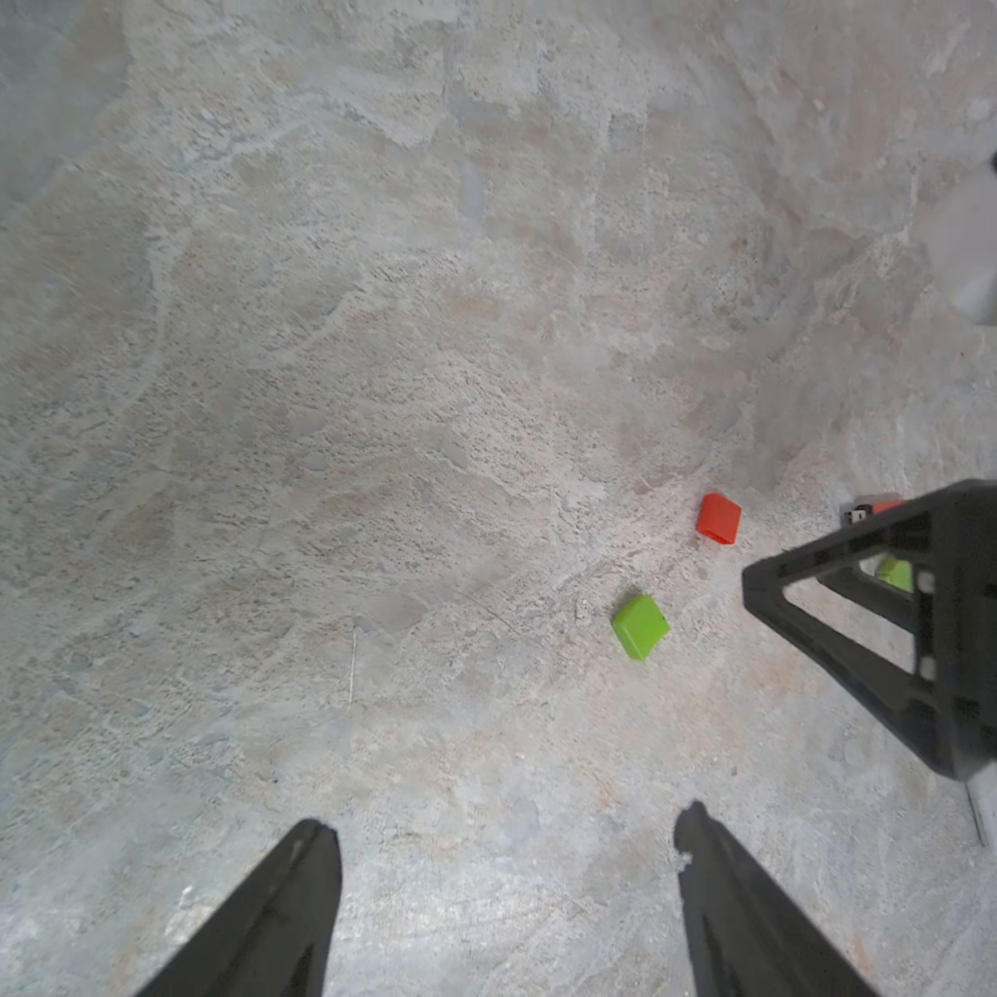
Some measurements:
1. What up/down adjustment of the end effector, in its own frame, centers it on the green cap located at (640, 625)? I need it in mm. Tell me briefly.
The gripper should go 38mm down.
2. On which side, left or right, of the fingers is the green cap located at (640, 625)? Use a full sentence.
Compared with the jaws, the green cap located at (640, 625) is off to the right.
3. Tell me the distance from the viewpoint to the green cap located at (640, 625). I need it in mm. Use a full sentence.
The z-distance from the camera to the green cap located at (640, 625) is 207mm.
